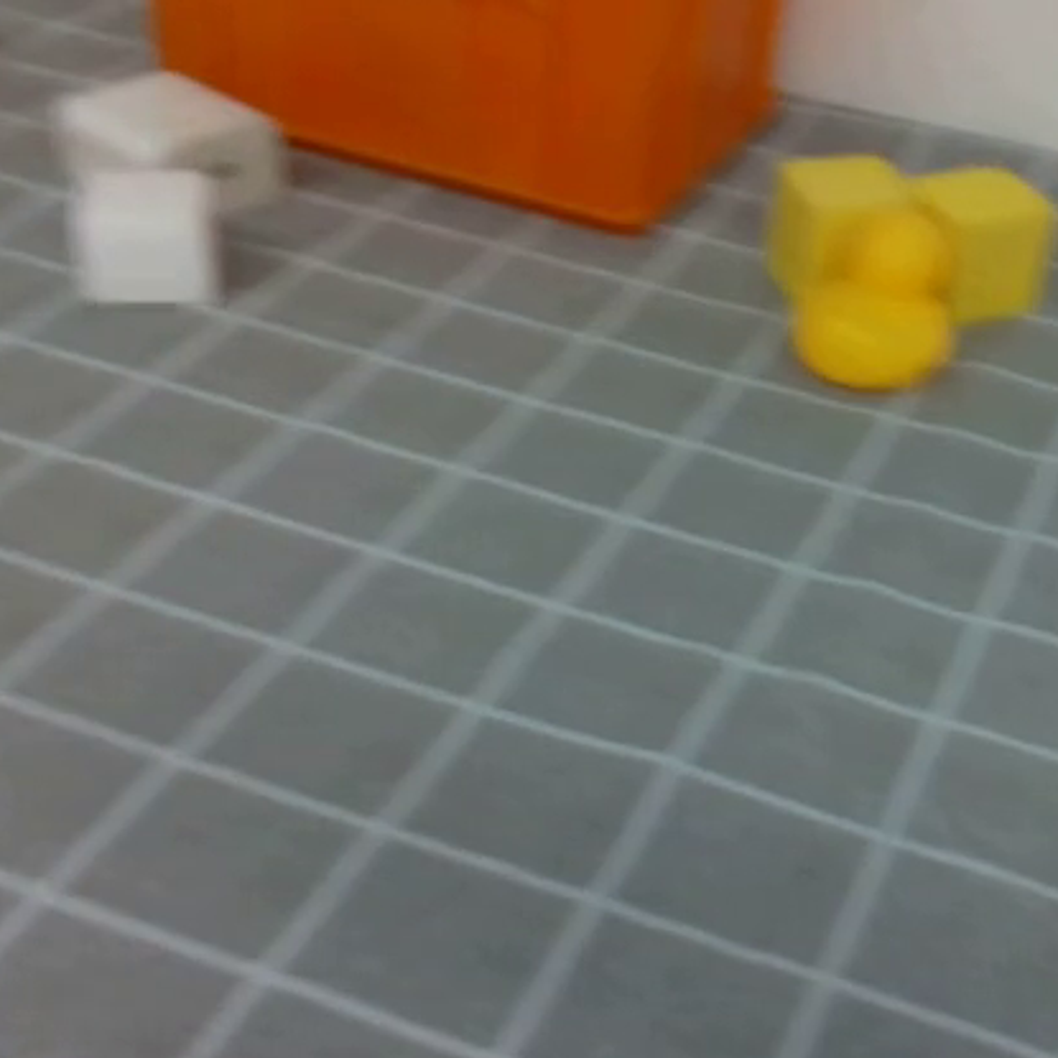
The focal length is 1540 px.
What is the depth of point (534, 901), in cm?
31.7
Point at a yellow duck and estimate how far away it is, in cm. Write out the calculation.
Location: (875, 330)
Edge pixels: (873, 217), (873, 388)
Size in pixels = 388 − 217 = 171 px
True size ≈ 5.4 cm
Distance from the camera = focal length × true size / size in pixels = 1540 × 5.4 / 171 = 48.6 cm
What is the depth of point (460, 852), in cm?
32.5
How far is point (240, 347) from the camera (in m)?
0.46
